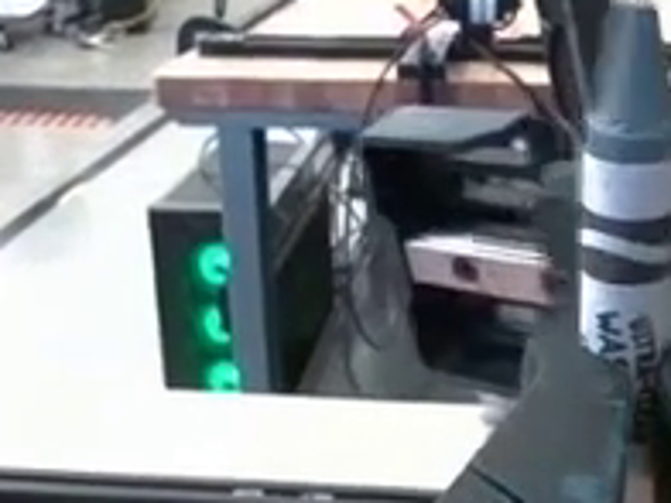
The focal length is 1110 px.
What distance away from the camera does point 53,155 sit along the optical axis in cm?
410.4

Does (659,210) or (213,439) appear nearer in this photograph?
(659,210)

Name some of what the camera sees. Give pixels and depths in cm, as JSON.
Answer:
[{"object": "grey crayon", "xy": [621, 189], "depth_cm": 8.7}]

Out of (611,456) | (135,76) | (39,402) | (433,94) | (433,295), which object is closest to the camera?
(611,456)

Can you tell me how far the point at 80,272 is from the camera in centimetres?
314.1

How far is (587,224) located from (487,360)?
129mm

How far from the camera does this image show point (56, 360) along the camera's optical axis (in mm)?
2658

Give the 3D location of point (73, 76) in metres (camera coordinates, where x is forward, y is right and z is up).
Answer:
(4.986, -1.092, 0.754)

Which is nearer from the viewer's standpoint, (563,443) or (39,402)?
(563,443)

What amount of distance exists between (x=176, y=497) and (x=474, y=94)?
3.207 ft

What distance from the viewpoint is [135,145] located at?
419.7 centimetres

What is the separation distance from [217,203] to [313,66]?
1.797ft

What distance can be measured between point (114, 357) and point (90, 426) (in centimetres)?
207.2

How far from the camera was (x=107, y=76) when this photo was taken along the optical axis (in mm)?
4960

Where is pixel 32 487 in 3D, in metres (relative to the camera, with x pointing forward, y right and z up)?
(0.553, -0.137, -0.109)

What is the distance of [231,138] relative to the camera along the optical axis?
156.0 centimetres

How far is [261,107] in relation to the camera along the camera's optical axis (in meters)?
1.501

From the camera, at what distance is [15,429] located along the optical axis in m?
0.619
